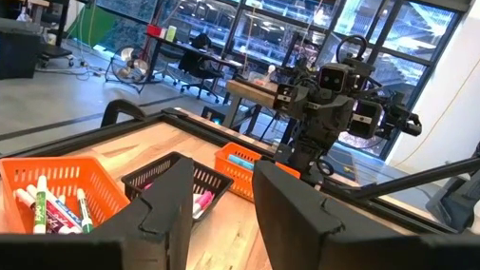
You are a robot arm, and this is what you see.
tool tip to the black basket near (210,182):
0.392 m
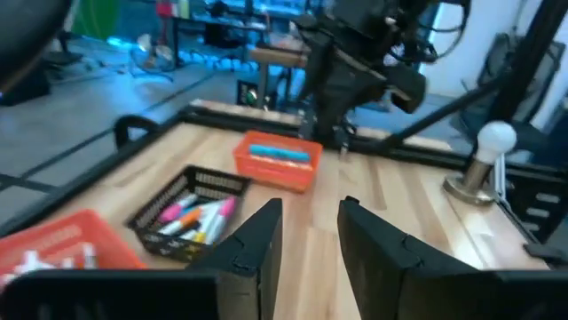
tool tip to the pink marker near (172,212):
0.334 m
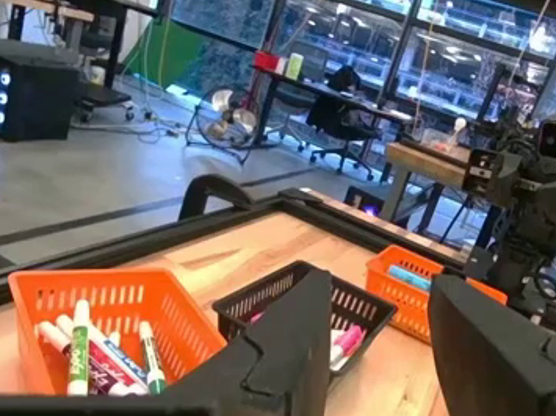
tool tip to the black basket near (359,310):
0.392 m
